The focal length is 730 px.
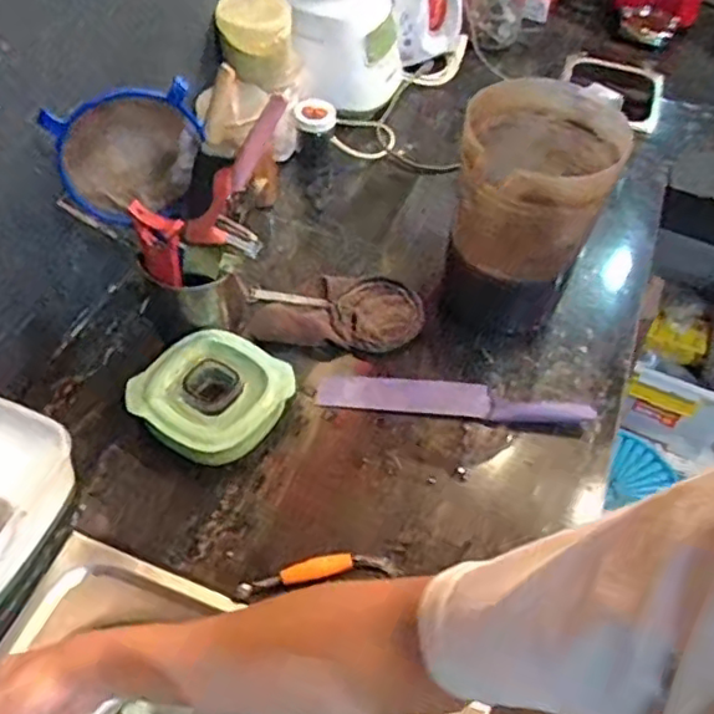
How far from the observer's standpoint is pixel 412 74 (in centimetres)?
116.4

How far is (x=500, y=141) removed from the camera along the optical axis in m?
0.806

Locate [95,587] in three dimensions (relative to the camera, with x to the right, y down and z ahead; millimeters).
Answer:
(-232, 204, 646)

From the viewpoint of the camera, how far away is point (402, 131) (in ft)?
3.947

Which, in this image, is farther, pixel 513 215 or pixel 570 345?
pixel 570 345

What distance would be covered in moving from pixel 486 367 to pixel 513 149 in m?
0.246

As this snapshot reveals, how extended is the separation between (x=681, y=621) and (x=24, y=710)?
0.426 meters

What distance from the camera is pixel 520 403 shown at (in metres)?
0.795

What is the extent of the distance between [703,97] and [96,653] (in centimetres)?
121.2

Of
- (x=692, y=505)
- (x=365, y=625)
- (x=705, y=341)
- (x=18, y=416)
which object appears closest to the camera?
(x=692, y=505)

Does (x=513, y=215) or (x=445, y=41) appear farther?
(x=445, y=41)

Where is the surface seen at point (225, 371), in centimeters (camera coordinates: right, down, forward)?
(-13.7, 1.5, 76.0)

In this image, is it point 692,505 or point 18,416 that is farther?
point 18,416

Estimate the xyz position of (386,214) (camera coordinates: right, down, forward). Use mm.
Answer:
(42, -206, 1053)

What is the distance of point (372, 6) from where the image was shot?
1028 millimetres

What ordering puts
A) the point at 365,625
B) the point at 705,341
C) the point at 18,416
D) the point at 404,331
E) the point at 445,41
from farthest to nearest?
the point at 705,341, the point at 445,41, the point at 404,331, the point at 18,416, the point at 365,625

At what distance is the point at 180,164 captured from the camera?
0.711 m

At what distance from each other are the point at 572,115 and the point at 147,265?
46.3 cm

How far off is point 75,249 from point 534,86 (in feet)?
1.684

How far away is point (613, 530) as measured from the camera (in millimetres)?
332

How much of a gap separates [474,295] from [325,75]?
485 mm

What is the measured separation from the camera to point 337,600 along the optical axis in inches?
17.64

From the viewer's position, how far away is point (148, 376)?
74.7 centimetres
